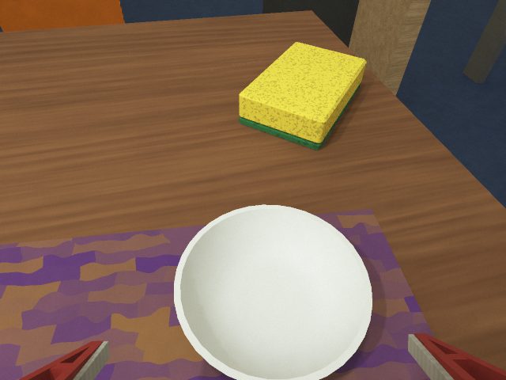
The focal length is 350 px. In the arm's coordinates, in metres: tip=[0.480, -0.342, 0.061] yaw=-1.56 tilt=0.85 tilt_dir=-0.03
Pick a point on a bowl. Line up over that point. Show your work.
Bowl: pixel (273, 294)
Spot straight below the gripper: (255, 376)
Gap right in the picture ~ 0.011 m
Gap up in the picture ~ 0.045 m
Picture right, in the arm's axes = (cos(yaw), sin(yaw)) = (cos(-1.56), sin(-1.56)) = (0.011, -1.000)
Picture up, in the arm's axes = (-sin(yaw), cos(yaw)) = (1.000, 0.011)
Move = gap right * picture right + gap up * picture up = 0.011 * (0.011, -1.000) + 0.045 * (1.000, 0.011) = (0.045, -0.011) m
Goal = tip + move = (0.480, -0.342) + (0.045, -0.011) = (0.525, -0.353) m
Distance to move = sqrt(0.045**2 + (-0.011)**2) = 0.046 m
Lined up before moving (within 0.02 m)? 0.046 >= 0.02, so no
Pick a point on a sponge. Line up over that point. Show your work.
Sponge: pixel (302, 94)
Spot straight below the gripper: (255, 376)
Gap right in the picture ~ 0.042 m
Gap up in the picture ~ 0.201 m
Picture right, in the arm's axes = (cos(yaw), sin(yaw)) = (cos(-1.56), sin(-1.56)) = (0.011, -1.000)
Picture up, in the arm's axes = (-sin(yaw), cos(yaw)) = (1.000, 0.011)
Move = gap right * picture right + gap up * picture up = 0.042 * (0.011, -1.000) + 0.201 * (1.000, 0.011) = (0.201, -0.040) m
Goal = tip + move = (0.480, -0.342) + (0.201, -0.040) = (0.681, -0.382) m
Distance to move = sqrt(0.201**2 + (-0.040)**2) = 0.205 m
Lined up before moving (within 0.02 m)? 0.205 >= 0.02, so no
